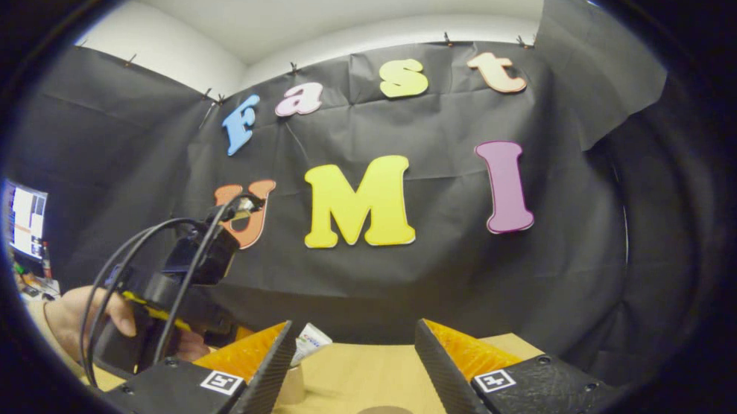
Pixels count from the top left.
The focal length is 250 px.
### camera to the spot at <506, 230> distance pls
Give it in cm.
The camera is 58.4 centimetres from the spot at <506, 230>.

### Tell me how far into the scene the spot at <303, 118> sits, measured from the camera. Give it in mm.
Estimated at 965 millimetres.

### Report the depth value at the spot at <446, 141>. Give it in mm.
That's 744 millimetres.

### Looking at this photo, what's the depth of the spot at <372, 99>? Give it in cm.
Approximately 90.2 centimetres.

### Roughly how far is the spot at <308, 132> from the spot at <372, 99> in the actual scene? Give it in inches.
I'd say 12.3 inches.

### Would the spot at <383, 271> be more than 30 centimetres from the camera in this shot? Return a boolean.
true

